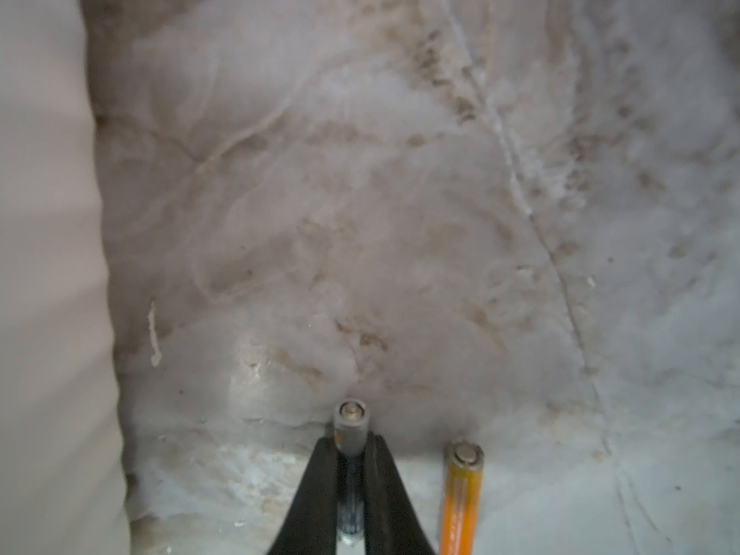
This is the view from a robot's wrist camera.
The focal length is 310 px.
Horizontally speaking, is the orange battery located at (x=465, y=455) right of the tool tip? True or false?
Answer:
true
